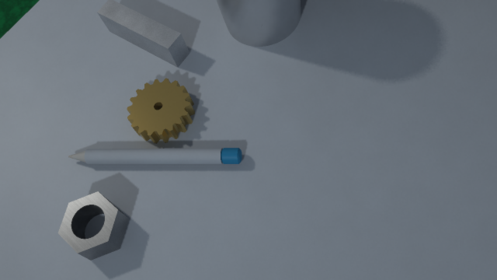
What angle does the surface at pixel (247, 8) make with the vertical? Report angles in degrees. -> 1
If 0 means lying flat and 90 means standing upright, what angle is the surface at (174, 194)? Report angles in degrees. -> 0
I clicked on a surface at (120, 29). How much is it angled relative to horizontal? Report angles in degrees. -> 90
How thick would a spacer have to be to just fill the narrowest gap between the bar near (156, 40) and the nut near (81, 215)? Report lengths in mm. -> 102
